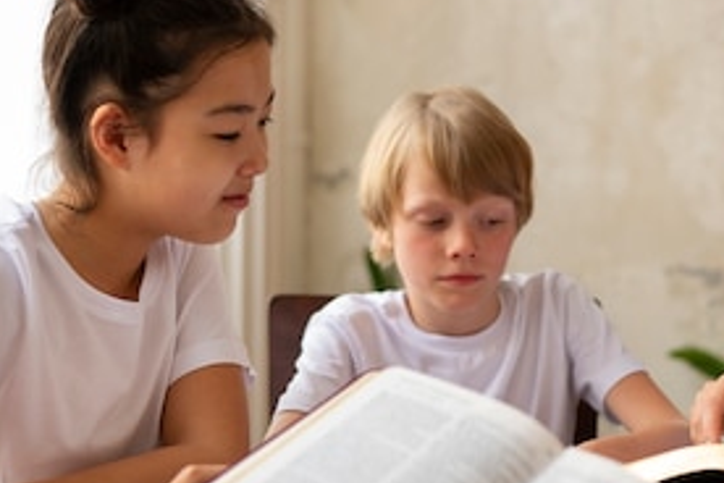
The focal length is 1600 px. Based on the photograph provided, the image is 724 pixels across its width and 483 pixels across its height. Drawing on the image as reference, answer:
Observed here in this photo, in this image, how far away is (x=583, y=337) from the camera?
2.41 metres

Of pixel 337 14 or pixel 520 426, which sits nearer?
pixel 520 426

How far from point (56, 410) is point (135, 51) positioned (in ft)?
1.51

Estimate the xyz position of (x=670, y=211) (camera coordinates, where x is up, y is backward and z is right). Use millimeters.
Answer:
(84, -4429, 860)

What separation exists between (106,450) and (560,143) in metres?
2.73

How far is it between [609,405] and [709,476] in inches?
32.4

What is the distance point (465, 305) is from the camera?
2363 mm

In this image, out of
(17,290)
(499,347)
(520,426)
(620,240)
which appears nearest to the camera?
(520,426)

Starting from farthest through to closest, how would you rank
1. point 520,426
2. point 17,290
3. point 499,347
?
1. point 499,347
2. point 17,290
3. point 520,426

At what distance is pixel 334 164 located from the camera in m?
4.79

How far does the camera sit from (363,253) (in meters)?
4.76

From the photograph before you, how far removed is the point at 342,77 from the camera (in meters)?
4.76

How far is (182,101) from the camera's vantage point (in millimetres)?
2041

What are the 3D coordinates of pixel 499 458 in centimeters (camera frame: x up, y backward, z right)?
(-16, -115, 10)

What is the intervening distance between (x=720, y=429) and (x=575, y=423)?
0.67 m

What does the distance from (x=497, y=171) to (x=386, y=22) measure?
95.7 inches

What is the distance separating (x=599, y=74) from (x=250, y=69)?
2533 millimetres

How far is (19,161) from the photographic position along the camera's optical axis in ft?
13.2

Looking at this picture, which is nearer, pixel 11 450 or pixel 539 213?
pixel 11 450

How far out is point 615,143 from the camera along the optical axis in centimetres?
448

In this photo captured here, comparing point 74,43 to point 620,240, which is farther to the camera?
point 620,240

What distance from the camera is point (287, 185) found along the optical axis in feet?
15.4

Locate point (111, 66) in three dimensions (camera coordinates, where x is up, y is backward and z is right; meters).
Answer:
(0.22, -2.05, -0.32)
